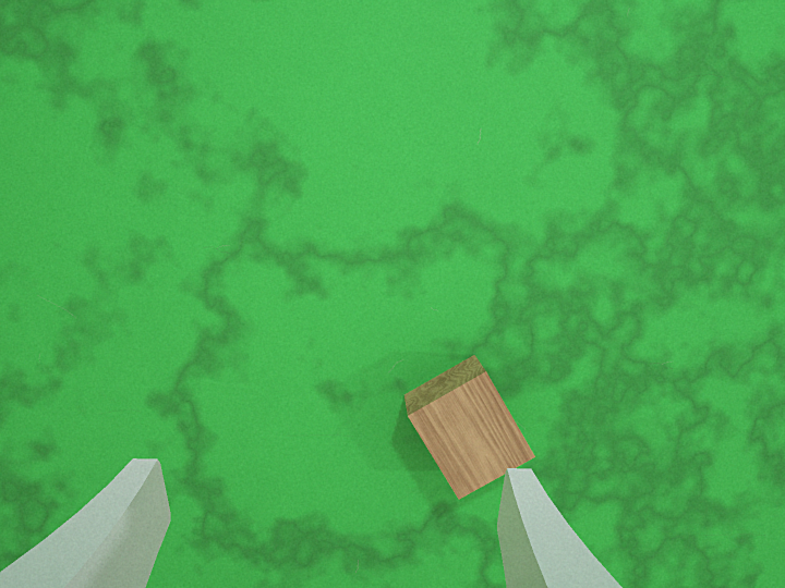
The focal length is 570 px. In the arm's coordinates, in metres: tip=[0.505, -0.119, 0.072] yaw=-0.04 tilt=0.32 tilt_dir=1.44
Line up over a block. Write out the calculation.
Block: pixel (467, 427)
Where the gripper would land: (352, 352)
Offset right in the image ≈ 0.046 m
Offset up in the image ≈ -0.022 m
Image right, in the arm's axes = (cos(yaw), sin(yaw)) = (cos(-0.04), sin(-0.04)) = (0.999, -0.040)
Image up, in the arm's axes = (-sin(yaw), cos(yaw)) = (0.040, 0.999)
Move = offset right * image right + offset up * image up = 0.046 * (0.999, -0.040) + (-0.022) * (0.040, 0.999) = (0.045, -0.024) m
Goal = tip + move = (0.505, -0.119) + (0.045, -0.024) = (0.550, -0.143) m
Length of the move = sqrt(0.045^2 + (-0.024)^2) = 0.051 m
Lined up to begin with (within 0.02 m)? 0.051 >= 0.02, so no
